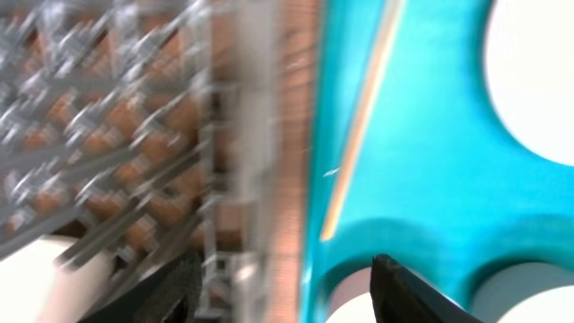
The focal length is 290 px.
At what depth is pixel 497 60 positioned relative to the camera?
0.20 metres

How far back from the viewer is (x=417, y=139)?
0.23 metres

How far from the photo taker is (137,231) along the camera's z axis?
26.0 centimetres

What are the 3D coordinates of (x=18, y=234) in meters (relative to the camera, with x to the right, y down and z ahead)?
(-0.184, 0.049, 0.197)

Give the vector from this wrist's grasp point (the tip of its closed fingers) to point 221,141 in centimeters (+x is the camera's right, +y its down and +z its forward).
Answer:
(-5.2, -5.1, 13.8)

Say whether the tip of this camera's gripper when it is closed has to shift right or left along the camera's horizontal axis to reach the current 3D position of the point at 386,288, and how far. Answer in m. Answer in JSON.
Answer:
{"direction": "right", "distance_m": 0.029}

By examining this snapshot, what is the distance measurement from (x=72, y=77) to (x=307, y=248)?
234 millimetres

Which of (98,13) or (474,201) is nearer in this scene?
(98,13)

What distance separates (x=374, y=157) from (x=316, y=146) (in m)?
0.05

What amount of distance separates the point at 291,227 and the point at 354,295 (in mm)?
76

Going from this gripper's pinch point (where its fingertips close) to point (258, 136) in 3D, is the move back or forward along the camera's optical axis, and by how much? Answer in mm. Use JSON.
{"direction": "forward", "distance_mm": 138}

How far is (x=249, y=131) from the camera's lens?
0.23 m

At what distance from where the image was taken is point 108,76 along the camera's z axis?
8.50 inches

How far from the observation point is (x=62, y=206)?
0.791ft

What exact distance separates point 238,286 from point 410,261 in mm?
160

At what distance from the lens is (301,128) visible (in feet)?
0.77

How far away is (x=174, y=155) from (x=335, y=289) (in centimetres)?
18.4

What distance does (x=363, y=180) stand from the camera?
0.24m

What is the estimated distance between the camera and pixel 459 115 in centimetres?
22.6

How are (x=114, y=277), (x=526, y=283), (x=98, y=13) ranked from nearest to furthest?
(x=98, y=13), (x=526, y=283), (x=114, y=277)

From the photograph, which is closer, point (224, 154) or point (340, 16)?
point (340, 16)

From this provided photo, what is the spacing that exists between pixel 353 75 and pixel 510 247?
0.21 m

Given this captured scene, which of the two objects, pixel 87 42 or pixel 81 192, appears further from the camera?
pixel 81 192

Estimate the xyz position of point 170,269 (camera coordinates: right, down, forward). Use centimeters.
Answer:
(-3.1, 2.8, 7.7)

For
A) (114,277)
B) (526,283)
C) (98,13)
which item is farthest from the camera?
(114,277)

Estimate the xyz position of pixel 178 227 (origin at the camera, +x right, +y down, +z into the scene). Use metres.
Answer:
(-0.094, 0.056, 0.251)

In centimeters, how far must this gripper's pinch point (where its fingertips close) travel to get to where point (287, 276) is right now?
19.7
